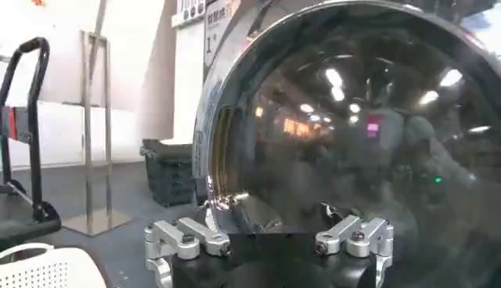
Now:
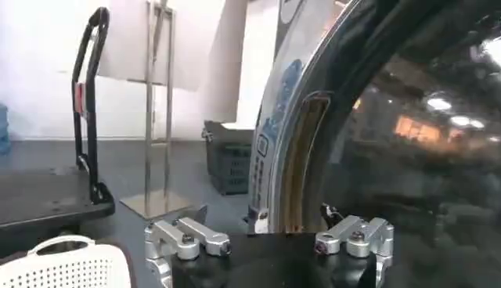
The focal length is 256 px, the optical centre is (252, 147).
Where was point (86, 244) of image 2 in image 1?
[44, 250]
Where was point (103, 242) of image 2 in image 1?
[64, 246]
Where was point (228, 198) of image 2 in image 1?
[172, 209]
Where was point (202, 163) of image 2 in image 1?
[142, 181]
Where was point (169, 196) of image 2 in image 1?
[112, 214]
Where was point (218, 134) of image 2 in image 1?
[157, 149]
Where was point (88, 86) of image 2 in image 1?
[29, 109]
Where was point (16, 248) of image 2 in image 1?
out of view
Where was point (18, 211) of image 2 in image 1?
out of view
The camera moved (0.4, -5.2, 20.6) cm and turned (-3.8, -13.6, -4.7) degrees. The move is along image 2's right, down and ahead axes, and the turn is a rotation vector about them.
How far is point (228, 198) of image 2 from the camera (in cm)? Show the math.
Match in image 1: (172, 209)
Lens distortion: small
With the camera's turn undone = (172, 209) rotated by (3.8, 13.6, 4.7) degrees = (232, 185)
Parallax in y = 185 - 198 = -13 px
Pixels from centre = 185 - 147 = 38 px
Depth = (focal length · move down - pixels from centre · move ahead) / parallax = (256 · (-5.2) - 38 · 20.6) / (-13) = (-1331.2 - 782.8) / (-13) = -2114 / (-13) = 162.6 cm
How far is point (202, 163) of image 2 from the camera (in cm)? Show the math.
Match in image 1: (142, 181)
Lens distortion: small
With the camera's turn undone = (142, 181) rotated by (3.8, 13.6, 4.7) degrees = (207, 156)
Parallax in y = 156 - 163 = -7 px, too small to triangulate
Estimated depth ≈ 234.3 cm
